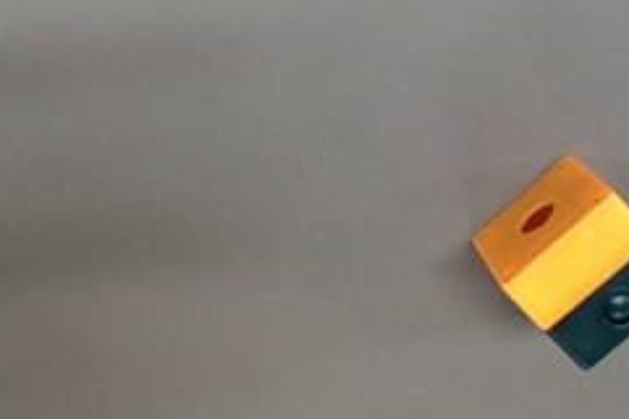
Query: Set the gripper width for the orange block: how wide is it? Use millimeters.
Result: 70 millimetres
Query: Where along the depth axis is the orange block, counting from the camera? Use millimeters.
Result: 486 millimetres
